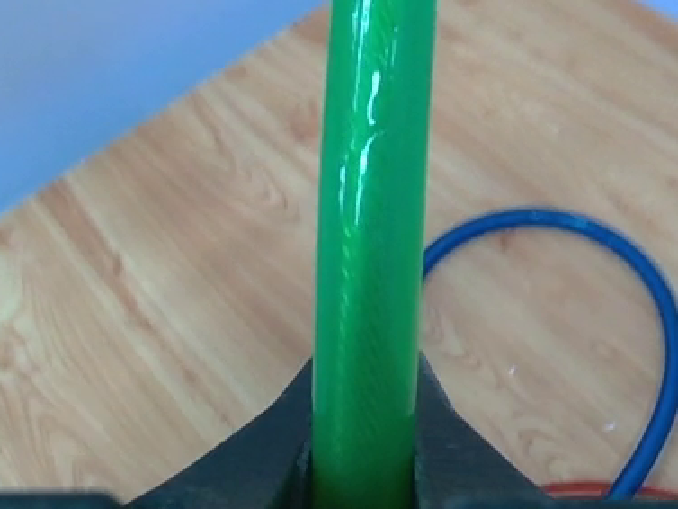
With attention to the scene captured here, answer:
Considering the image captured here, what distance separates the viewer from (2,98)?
0.609 metres

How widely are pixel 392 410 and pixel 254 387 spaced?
40.5 cm

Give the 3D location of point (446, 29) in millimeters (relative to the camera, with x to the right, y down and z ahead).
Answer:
(90, -185, 632)

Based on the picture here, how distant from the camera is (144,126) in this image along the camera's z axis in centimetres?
63.4

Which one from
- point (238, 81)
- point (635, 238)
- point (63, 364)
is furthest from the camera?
point (238, 81)

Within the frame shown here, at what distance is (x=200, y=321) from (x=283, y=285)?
5.9cm

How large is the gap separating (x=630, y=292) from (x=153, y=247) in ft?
1.069

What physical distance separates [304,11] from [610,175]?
34.6 cm

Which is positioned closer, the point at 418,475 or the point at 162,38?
the point at 418,475

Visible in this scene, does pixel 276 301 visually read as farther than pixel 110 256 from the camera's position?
No

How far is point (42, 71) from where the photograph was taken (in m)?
0.614

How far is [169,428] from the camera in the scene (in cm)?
47.6

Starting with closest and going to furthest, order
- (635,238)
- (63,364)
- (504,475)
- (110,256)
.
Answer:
(504,475)
(635,238)
(63,364)
(110,256)

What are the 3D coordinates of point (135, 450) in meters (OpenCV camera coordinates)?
(-0.120, 0.117, 0.473)

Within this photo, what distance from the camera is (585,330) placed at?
457mm

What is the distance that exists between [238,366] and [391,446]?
415 mm

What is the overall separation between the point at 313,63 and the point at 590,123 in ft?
0.752

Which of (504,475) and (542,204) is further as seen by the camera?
(542,204)

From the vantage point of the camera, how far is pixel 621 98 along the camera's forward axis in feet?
1.821

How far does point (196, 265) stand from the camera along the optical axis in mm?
543

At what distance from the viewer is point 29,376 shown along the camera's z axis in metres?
0.519

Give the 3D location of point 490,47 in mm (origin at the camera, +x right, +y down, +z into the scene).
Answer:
(121, -165, 610)

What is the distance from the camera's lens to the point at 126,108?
2.213ft
